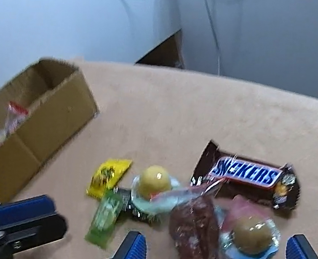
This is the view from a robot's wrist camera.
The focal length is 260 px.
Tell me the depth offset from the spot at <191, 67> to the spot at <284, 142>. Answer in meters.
-0.670 meters
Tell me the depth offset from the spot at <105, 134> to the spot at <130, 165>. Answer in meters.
-0.044 meters
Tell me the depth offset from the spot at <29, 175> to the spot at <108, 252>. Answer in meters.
-0.086 meters
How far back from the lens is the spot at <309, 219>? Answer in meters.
0.155 meters
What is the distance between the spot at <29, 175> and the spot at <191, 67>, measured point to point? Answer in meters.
0.711 meters
